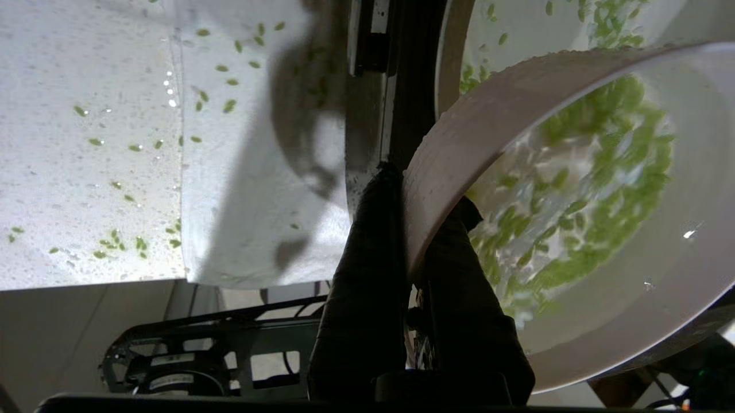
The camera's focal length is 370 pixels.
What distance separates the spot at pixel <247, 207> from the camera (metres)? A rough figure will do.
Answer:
0.35
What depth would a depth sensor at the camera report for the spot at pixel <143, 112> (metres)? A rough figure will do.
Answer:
0.28
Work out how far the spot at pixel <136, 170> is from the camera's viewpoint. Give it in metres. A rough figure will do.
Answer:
0.31
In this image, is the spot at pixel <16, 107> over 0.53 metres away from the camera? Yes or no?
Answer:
No
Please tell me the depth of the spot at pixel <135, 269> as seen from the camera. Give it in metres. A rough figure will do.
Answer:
0.37
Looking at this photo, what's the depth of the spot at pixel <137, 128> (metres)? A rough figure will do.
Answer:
0.29
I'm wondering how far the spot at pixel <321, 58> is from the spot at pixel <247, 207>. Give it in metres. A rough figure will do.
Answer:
0.15
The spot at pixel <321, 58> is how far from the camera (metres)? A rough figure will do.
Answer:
0.29
